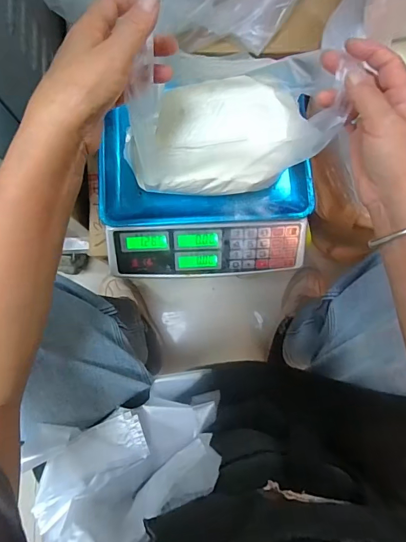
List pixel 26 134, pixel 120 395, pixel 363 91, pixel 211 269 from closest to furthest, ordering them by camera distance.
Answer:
pixel 26 134 → pixel 363 91 → pixel 120 395 → pixel 211 269

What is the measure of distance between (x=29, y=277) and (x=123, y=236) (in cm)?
26.6

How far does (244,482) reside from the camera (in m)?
0.389

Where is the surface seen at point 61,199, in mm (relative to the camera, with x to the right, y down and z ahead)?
(-98, -50, 268)

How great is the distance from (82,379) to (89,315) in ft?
0.240

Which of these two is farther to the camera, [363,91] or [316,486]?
[316,486]

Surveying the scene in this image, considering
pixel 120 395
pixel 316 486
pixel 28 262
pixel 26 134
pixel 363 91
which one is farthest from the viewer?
pixel 120 395

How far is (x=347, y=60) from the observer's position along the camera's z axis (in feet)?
1.064

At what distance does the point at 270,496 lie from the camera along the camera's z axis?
334 millimetres

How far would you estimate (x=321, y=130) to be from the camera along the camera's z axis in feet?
1.177

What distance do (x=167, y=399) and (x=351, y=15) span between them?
1.674 feet

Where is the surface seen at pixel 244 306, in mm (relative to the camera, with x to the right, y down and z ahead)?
(93, 77, 898)

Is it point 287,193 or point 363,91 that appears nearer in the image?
point 363,91

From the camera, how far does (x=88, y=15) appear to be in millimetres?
265

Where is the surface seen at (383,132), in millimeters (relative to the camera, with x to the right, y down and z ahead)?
(135, -103, 290)

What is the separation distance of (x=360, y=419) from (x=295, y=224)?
25.2 cm

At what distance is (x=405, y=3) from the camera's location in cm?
48.9

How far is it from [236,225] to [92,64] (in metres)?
0.321

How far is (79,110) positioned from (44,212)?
70mm

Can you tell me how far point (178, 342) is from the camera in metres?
0.872

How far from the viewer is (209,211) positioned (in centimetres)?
49.6

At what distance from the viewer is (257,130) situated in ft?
1.282

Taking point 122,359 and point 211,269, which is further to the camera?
point 211,269
